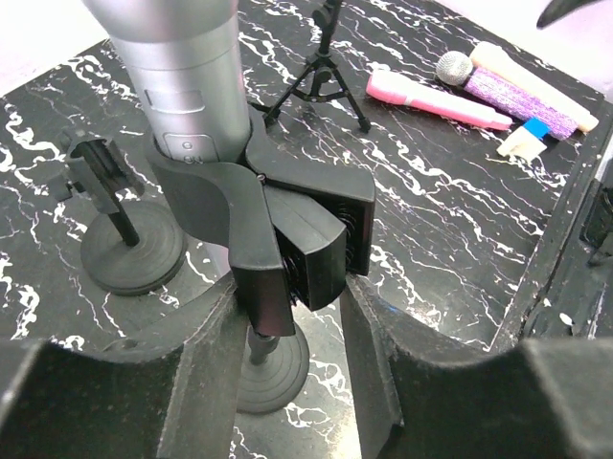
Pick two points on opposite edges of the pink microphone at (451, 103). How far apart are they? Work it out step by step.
Physical size ≈ 23.8 cm
Opposite edges: (368, 81), (511, 119)
Size in pixels = √((511 - 368)² + (119 - 81)²) = 148 px
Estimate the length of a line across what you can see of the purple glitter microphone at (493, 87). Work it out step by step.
Physical size ≈ 24.2 cm
Opposite edges: (439, 60), (575, 128)
Size in pixels = √((575 - 439)² + (128 - 60)²) = 152 px
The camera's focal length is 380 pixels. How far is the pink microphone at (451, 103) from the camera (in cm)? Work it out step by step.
Depth = focal length × physical size / size in pixels = 380 × 23.8 / 148 = 61.1 cm
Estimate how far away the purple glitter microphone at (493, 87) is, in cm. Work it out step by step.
Depth = focal length × physical size / size in pixels = 380 × 24.2 / 152 = 60.5 cm
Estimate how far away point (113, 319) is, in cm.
39.8
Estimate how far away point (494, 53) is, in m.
0.626
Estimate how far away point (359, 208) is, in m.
0.118
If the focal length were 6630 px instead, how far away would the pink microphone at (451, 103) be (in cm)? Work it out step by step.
Depth = focal length × physical size / size in pixels = 6630 × 23.8 / 148 = 1066.2 cm
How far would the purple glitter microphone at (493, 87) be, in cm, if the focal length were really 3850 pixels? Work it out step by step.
Depth = focal length × physical size / size in pixels = 3850 × 24.2 / 152 = 613.0 cm
